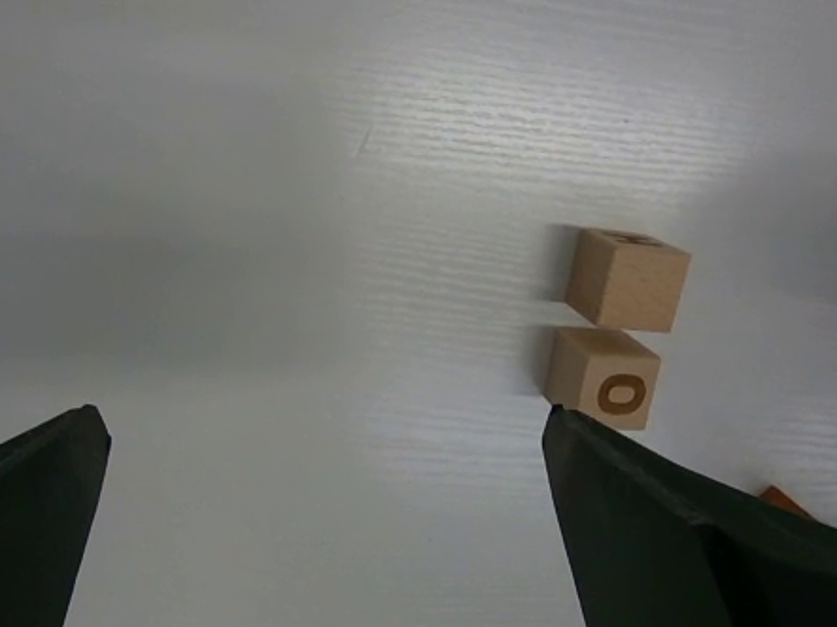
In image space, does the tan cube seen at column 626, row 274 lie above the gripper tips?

Yep

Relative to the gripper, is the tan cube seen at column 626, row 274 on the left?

Nope

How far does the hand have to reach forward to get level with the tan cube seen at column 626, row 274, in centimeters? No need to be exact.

10 cm

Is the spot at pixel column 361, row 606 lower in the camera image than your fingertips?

Yep

